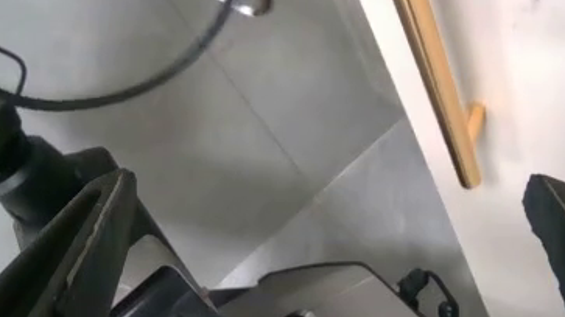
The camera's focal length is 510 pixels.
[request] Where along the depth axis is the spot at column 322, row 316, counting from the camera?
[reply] Close to 678 mm.
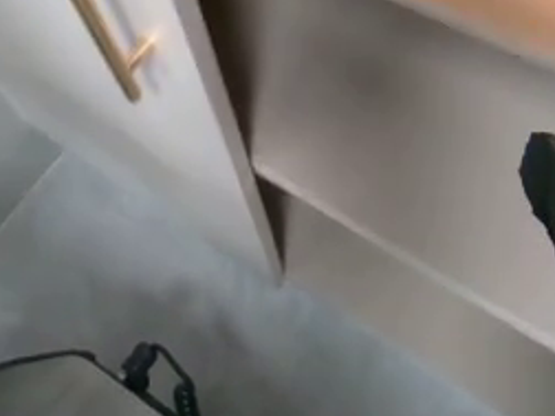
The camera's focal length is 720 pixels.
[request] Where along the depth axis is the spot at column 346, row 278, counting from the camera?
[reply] Close to 935 mm.
